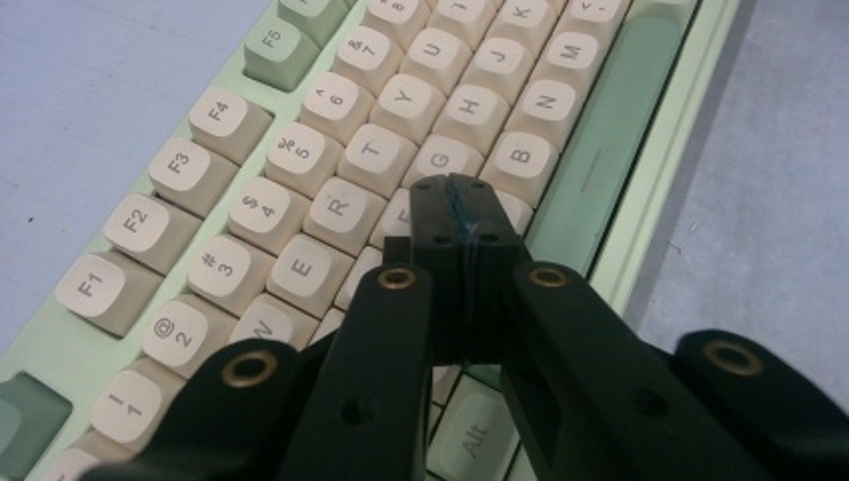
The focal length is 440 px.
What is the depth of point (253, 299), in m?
0.112
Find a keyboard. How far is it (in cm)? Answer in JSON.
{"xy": [301, 151], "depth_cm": 12.0}
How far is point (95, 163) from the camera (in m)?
0.175
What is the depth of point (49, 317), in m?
0.118
